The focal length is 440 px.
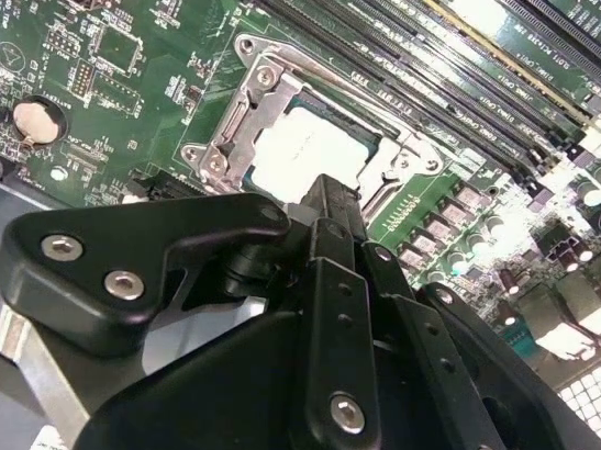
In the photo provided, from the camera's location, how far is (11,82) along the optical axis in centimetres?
19.3

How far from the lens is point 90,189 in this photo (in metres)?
0.221

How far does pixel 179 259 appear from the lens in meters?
0.089

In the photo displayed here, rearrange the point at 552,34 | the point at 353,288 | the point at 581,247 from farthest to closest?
1. the point at 581,247
2. the point at 552,34
3. the point at 353,288

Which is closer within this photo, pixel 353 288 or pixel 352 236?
pixel 353 288

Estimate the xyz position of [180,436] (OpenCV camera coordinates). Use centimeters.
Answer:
(-1.6, 2.8, 5.7)

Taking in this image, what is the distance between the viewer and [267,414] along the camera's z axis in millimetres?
65

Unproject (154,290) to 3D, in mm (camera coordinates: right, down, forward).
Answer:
(-24, 11, 73)

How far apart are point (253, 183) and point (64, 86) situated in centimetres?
9.4

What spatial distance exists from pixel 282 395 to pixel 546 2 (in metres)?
0.165

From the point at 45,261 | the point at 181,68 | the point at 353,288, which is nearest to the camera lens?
the point at 45,261

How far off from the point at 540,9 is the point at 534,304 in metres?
0.143

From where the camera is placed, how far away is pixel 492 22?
0.163 metres

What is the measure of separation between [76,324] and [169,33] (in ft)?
0.475

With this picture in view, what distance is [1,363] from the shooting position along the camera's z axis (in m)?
0.076

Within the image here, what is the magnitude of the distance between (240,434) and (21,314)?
0.132 ft

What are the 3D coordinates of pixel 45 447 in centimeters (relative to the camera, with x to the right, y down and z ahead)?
(-8.8, 7.7, 14.9)

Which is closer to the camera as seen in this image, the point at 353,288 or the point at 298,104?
the point at 353,288

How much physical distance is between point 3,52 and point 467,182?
21.3 cm

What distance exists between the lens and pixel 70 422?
0.211ft

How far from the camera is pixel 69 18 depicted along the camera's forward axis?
176mm

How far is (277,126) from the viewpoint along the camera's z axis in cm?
18.6
